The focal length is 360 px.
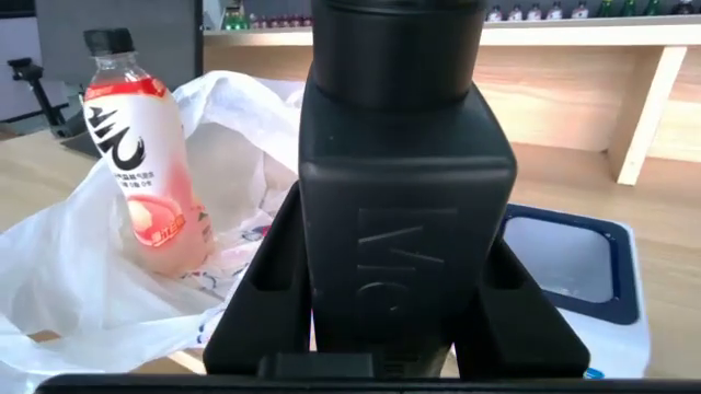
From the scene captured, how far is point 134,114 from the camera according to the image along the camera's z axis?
0.263 m

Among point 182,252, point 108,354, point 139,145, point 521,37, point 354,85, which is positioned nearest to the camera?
point 354,85

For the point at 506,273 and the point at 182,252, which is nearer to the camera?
the point at 506,273

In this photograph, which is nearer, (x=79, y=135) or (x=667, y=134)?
(x=667, y=134)

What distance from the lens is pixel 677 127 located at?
0.458 meters

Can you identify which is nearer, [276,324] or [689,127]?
[276,324]

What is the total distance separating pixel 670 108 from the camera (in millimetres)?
451

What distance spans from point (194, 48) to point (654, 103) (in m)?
0.568

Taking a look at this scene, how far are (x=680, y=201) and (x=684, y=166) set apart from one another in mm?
106

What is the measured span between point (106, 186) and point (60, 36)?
0.593 metres

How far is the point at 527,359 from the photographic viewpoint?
0.211 feet

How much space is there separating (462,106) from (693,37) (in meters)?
0.454

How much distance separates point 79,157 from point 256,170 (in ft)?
1.291

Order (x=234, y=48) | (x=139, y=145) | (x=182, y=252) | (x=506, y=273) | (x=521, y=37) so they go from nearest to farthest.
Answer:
(x=506, y=273)
(x=139, y=145)
(x=182, y=252)
(x=521, y=37)
(x=234, y=48)

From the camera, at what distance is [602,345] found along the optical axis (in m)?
0.195

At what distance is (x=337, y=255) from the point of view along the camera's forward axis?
2.56 inches

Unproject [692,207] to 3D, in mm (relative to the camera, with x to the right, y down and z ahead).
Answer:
(383, 11, 392)

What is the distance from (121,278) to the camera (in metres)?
0.299

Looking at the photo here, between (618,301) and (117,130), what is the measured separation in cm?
34.9

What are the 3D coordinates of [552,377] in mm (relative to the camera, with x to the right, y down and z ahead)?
(37, 32, 64)

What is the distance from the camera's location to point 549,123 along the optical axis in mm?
536

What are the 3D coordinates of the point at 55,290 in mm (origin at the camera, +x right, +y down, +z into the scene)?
(-223, 72, 275)

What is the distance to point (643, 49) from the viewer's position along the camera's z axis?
42.5 cm
